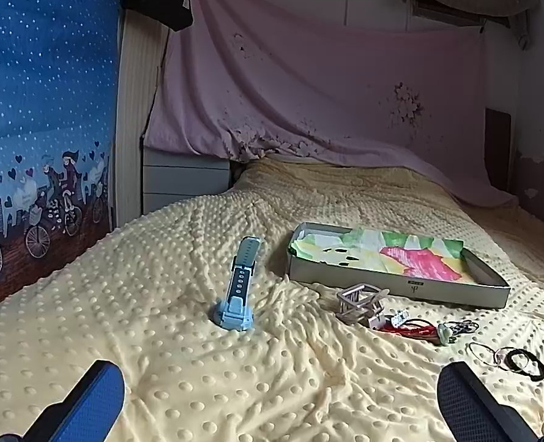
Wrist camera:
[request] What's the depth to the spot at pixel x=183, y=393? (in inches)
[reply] Roughly 10.8 inches.
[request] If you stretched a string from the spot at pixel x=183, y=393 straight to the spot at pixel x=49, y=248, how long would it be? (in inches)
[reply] Roughly 34.4 inches.
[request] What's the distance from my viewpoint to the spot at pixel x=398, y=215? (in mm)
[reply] Roughly 1060 millimeters.
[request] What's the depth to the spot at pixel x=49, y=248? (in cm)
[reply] Roughly 94.1 centimeters.
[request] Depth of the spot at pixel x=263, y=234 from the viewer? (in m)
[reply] Roughly 0.696 meters.
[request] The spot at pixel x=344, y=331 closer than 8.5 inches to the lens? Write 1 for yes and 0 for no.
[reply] 0
